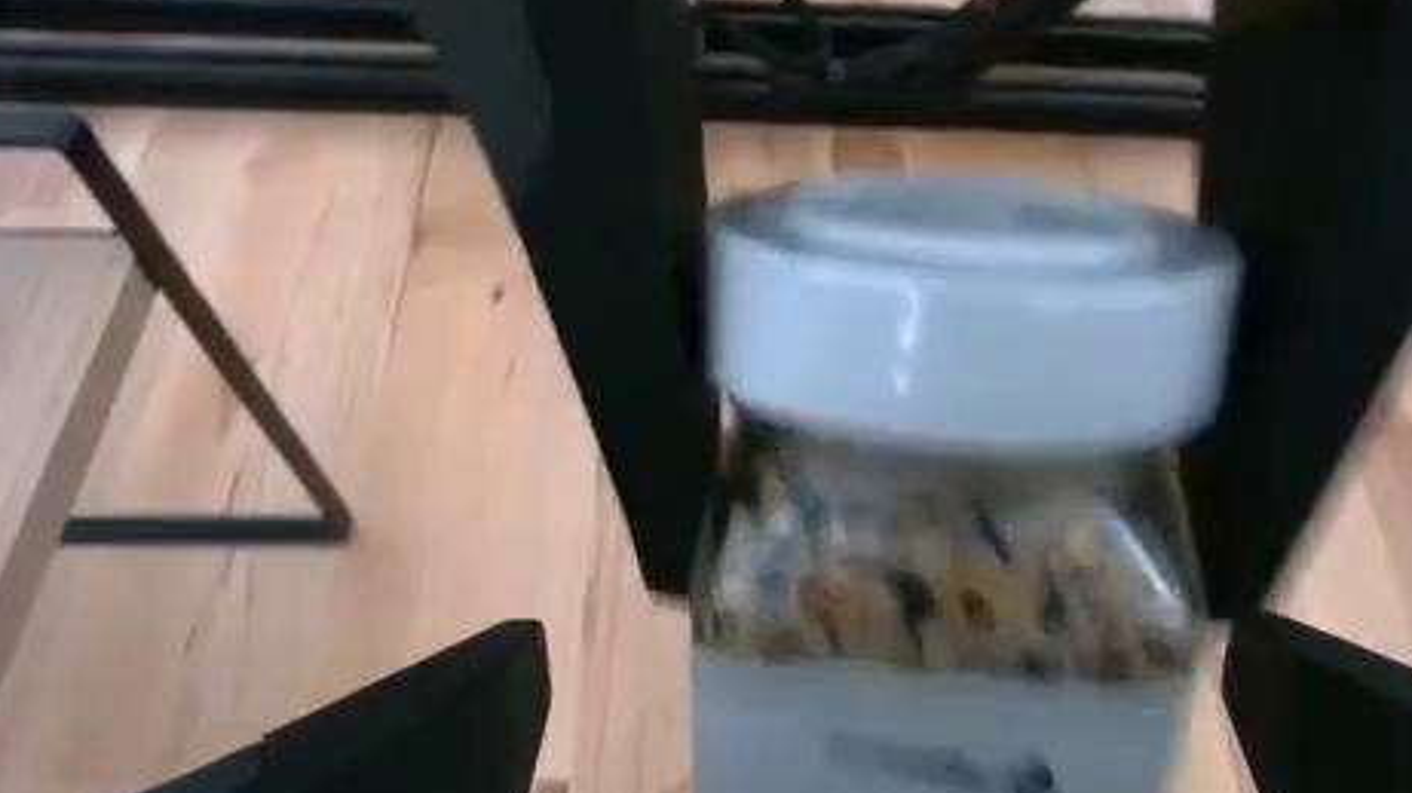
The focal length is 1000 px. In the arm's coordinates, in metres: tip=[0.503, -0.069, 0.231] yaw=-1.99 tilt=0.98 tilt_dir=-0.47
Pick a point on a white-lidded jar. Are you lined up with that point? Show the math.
White-lidded jar: pixel (960, 546)
Spot straight below the gripper: (899, 666)
Error right in the picture ≈ -0.001 m
Error up in the picture ≈ -0.008 m, after correcting for the viewing angle (in raw pixels, the point is above the landing spot)
Picture right, in the arm's axes = (cos(yaw), sin(yaw)) = (cos(-1.99), sin(-1.99)) = (-0.407, -0.913)
Picture up, in the arm's axes = (-sin(yaw), cos(yaw)) = (0.913, -0.407)
Move = error right · picture right + error up · picture up = -0.001 · (-0.407, -0.913) + (-0.008) · (0.913, -0.407) = (-0.007, 0.004) m
New position = tip + move = (0.503, -0.069) + (-0.007, 0.004) = (0.496, -0.065) m
Distance to move = √((-0.007)² + 0.004²) = 0.008 m
Lined up (within 0.02 m)? 0.008 < 0.02, so yes
